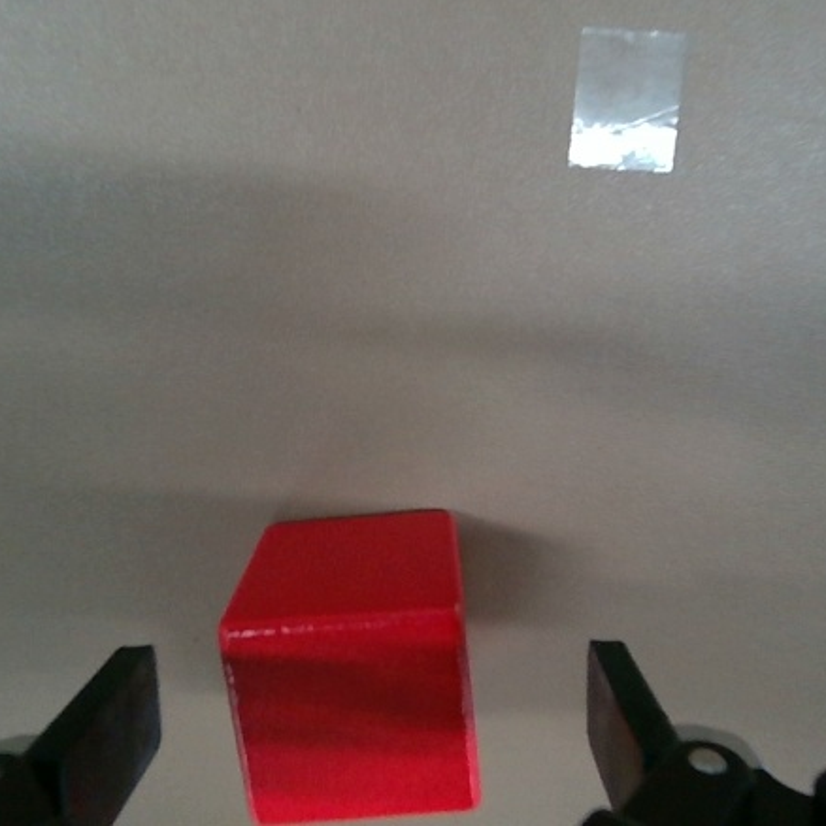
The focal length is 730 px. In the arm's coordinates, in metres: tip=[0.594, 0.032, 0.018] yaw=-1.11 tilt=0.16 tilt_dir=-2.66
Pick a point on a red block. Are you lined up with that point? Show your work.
Red block: pixel (344, 638)
Going straight down, the gripper lands at: (376, 658)
Error right in the image ≈ -0.005 m
Error up in the image ≈ 0.018 m
Image right, in the arm's axes = (cos(yaw), sin(yaw)) = (cos(-1.11), sin(-1.11)) = (0.445, -0.896)
Image up, in the arm's axes = (-sin(yaw), cos(yaw)) = (0.896, 0.445)
Move = error right · image right + error up · image up = -0.005 · (0.445, -0.896) + 0.018 · (0.896, 0.445) = (0.014, 0.012) m
Goal = tip + move = (0.594, 0.032) + (0.014, 0.012) = (0.608, 0.044) m
Distance to move = √(0.014² + 0.012²) = 0.018 m
Lined up (within 0.02 m)? 0.018 < 0.02, so yes
